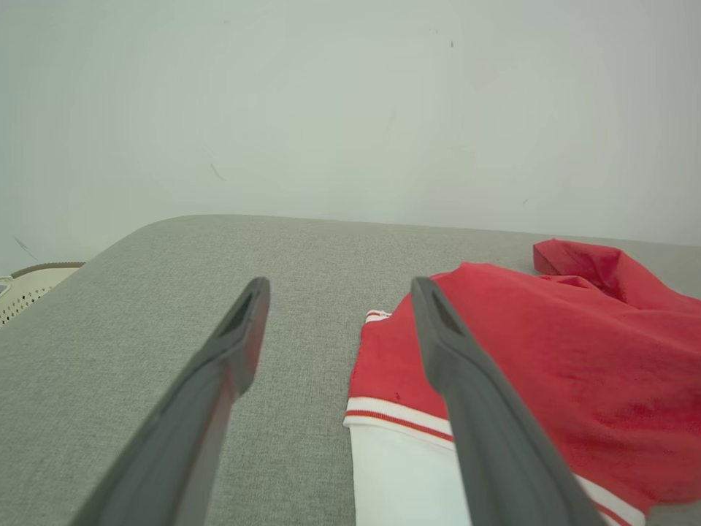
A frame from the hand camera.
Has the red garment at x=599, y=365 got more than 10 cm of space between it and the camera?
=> Yes
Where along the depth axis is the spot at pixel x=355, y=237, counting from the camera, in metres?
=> 0.421 m
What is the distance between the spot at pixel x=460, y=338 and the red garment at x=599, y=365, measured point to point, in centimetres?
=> 16.7 cm
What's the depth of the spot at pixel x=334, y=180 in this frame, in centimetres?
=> 61.7 cm
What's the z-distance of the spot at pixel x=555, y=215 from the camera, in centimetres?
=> 64.6 cm
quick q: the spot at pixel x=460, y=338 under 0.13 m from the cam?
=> Yes
